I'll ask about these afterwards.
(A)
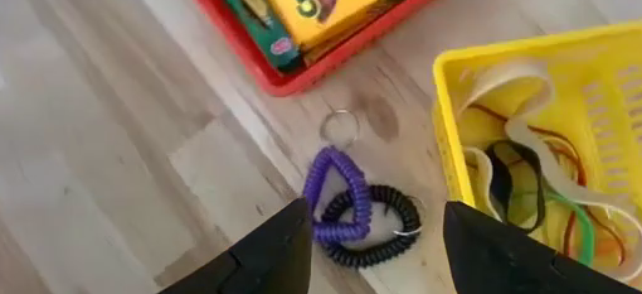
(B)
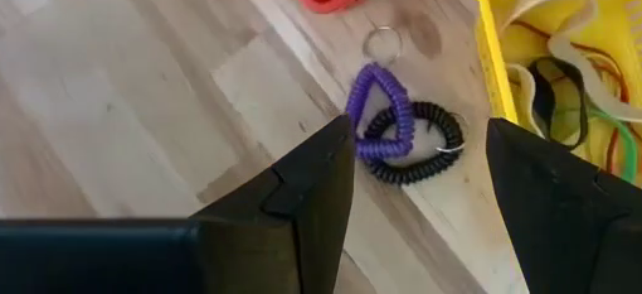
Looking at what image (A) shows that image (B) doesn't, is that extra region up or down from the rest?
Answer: Up.
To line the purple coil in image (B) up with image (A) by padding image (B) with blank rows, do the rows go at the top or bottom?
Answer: Top.
